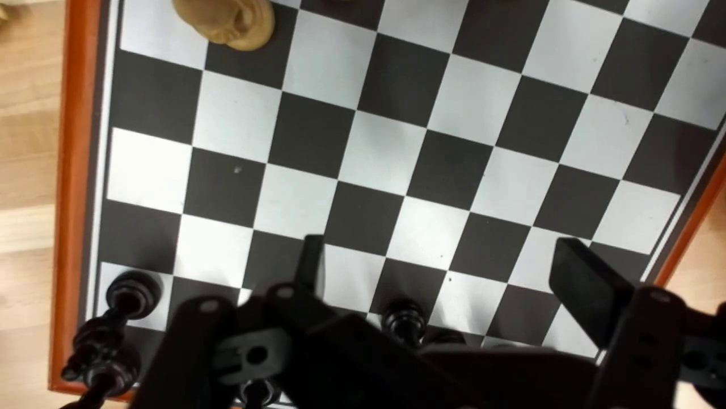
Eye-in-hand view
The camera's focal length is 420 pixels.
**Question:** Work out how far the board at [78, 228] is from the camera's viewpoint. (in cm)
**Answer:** Approx. 23.4 cm

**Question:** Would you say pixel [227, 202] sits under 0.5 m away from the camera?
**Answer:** Yes

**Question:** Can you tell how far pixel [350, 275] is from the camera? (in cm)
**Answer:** Approx. 25.3 cm

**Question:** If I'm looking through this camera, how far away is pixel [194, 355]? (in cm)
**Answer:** Approx. 8.8 cm

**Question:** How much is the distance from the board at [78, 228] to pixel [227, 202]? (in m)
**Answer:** Approx. 0.085 m

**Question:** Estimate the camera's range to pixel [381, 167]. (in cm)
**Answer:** Approx. 23.1 cm

